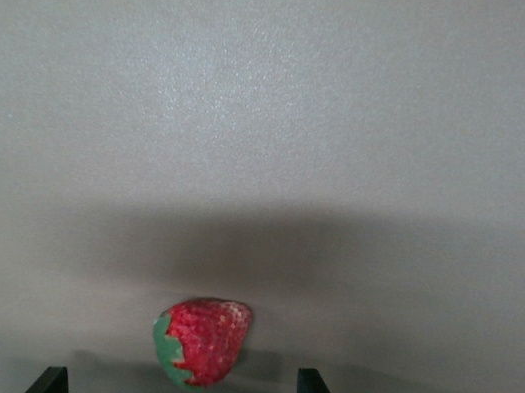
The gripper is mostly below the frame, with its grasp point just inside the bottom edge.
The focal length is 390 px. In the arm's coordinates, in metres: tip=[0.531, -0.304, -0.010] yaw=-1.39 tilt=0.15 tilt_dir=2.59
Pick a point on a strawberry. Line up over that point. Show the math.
Strawberry: pixel (199, 333)
Spot straight below the gripper: (183, 376)
Error right in the picture ≈ 0.011 m
Error up in the picture ≈ 0.033 m
Picture right, in the arm's axes = (cos(yaw), sin(yaw)) = (cos(-1.39), sin(-1.39)) = (0.180, -0.984)
Picture up, in the arm's axes = (-sin(yaw), cos(yaw)) = (0.984, 0.180)
Move = error right × picture right + error up × picture up = 0.011 × (0.180, -0.984) + 0.033 × (0.984, 0.180) = (0.034, -0.005) m
New position = tip + move = (0.531, -0.304) + (0.034, -0.005) = (0.565, -0.309) m
Distance to move = √(0.034² + (-0.005)²) = 0.034 m
Lined up before moving (within 0.02 m)? 0.034 ≥ 0.02, so no
